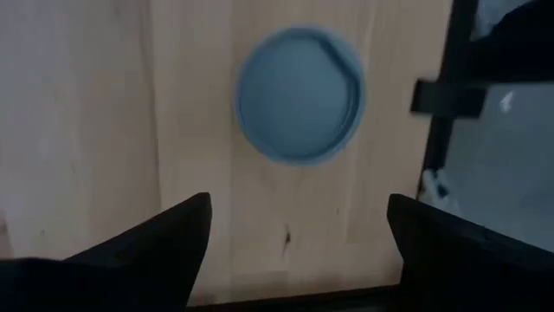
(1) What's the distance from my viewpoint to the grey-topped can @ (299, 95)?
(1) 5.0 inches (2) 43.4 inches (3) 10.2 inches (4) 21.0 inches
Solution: 1
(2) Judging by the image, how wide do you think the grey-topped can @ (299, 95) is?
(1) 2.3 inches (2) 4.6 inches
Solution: 1
